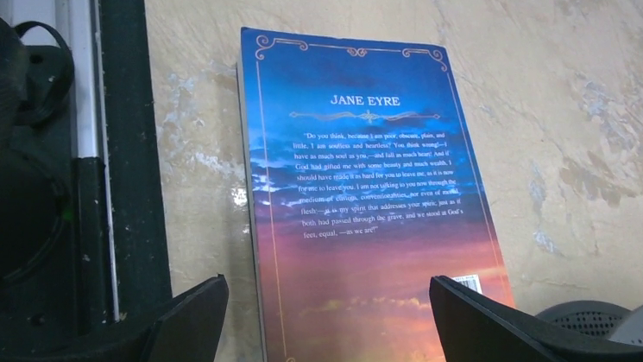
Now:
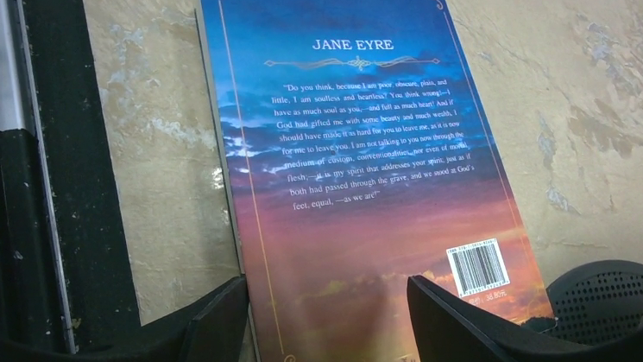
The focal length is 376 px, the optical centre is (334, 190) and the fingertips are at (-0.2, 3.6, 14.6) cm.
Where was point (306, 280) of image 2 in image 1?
[309, 296]
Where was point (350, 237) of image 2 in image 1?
[350, 264]
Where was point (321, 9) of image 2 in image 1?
[340, 70]
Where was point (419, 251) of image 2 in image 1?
[409, 280]
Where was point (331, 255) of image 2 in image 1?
[333, 278]
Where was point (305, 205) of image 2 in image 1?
[314, 234]
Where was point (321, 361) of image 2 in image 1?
out of view
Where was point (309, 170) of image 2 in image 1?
[319, 206]
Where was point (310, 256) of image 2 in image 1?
[315, 277]
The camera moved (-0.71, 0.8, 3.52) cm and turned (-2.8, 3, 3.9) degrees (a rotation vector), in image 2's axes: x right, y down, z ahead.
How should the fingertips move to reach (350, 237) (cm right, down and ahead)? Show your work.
Same point in image 1: (350, 264)
Lens distortion: small, but the shift is too small to rely on once the turn is undone
Depth by eye: about 16.6 cm
Right of the camera = (x - centre x) * depth / focal length = (350 - 334) * 16.6 / 376 = 0.7 cm
Down from the camera = (y - centre y) * depth / focal length = (237 - 190) * 16.6 / 376 = 2.1 cm
Offset = (right, down, depth) - fingertips = (0.7, 2.1, 16.6) - (-0.2, 3.6, 14.6) = (0.9, -1.5, 2.0) cm
Would the fingertips close on that exact spot? no
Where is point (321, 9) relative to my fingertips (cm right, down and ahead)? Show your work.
Same point in image 1: (340, 70)
Lens distortion: small
With the camera's turn undone = (340, 70) rotated by (2.8, -3, -3.9) degrees = (311, 50)
Disparity in y = 50 - 9 = 41 px
Pixels from centre = 50 - 190 = -140 px
Depth = (focal length * move down - pixels from centre * move ahead) / disparity = (376 * 0.8 - (-140) * 3.52) / 41 = (300.8 - (-492.8)) / 41 = 793.6 / 41 = 19.4 cm
Right of the camera = (x - centre x) * depth / focal length = (321 - 334) * 19.4 / 376 = -0.7 cm
Down from the camera = (y - centre y) * depth / focal length = (9 - 190) * 19.4 / 376 = -9.3 cm
Offset = (right, down, depth) - fingertips = (-0.7, -9.3, 19.4) - (-0.2, 3.6, 14.6) = (-0.5, -12.9, 4.8) cm
Would the fingertips close on that exact spot? no
